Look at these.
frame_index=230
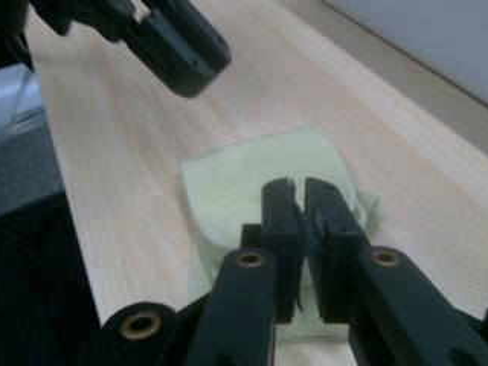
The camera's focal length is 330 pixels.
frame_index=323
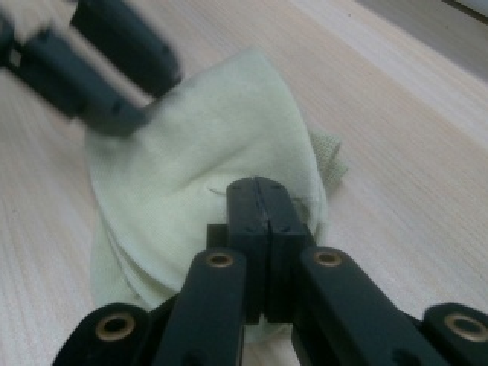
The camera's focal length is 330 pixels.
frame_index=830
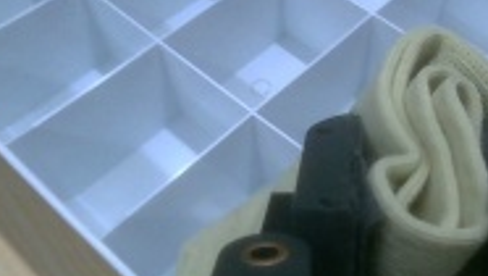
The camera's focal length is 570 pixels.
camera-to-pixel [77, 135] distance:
27 centimeters
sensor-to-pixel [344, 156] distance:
8 centimeters
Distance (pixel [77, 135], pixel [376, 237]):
21 centimeters
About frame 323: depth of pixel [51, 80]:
10 centimeters
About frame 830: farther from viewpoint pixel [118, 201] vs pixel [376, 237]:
Pixel [118, 201]
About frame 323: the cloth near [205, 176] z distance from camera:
12 centimeters
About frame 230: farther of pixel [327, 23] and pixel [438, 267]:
Pixel [327, 23]
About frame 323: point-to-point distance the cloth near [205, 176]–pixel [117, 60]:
5 centimeters
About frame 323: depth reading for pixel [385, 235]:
12 centimeters
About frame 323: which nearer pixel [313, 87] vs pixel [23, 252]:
Pixel [23, 252]
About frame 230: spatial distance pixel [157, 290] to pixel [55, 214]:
23 centimeters
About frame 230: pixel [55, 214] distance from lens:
34 centimeters
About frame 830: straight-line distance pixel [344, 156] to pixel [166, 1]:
28 centimeters
